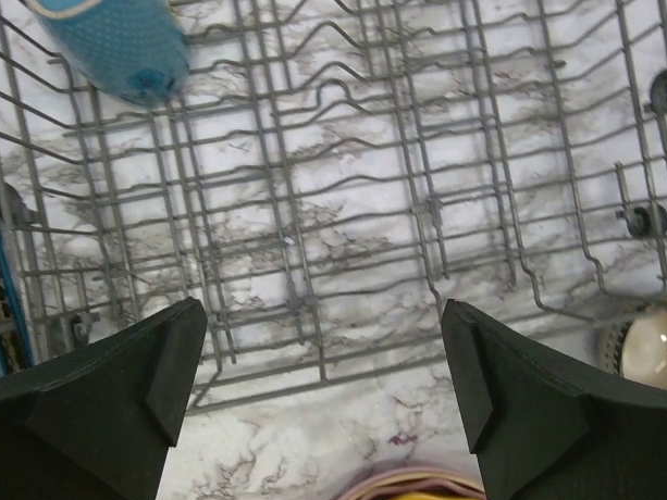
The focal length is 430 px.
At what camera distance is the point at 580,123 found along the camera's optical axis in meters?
0.37

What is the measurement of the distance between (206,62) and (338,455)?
13.83 inches

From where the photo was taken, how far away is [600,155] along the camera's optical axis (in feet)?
1.24

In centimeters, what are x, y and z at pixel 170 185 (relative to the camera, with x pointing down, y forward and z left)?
(-5.3, 35.1, 13.3)

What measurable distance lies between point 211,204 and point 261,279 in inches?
2.93

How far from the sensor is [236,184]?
1.169ft

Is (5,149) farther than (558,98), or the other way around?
(558,98)

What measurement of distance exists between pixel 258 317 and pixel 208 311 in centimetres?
4.1

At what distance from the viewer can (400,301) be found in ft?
1.21

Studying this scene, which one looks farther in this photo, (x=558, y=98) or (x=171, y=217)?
(x=558, y=98)

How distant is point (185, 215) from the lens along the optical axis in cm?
35.1

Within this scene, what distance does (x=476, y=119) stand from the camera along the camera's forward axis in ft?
1.21

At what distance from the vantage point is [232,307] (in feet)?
1.17

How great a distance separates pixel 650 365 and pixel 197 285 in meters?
0.41

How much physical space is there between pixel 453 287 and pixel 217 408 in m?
0.23

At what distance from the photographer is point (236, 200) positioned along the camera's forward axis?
35.6cm

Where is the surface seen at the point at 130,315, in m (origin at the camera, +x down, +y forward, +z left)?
(0.054, 0.350, 0.167)

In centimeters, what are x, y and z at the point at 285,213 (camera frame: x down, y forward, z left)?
(-3.0, 36.0, 4.0)

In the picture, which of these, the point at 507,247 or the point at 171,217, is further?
the point at 507,247

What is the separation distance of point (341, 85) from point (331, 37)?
0.136 feet

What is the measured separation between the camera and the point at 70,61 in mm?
285
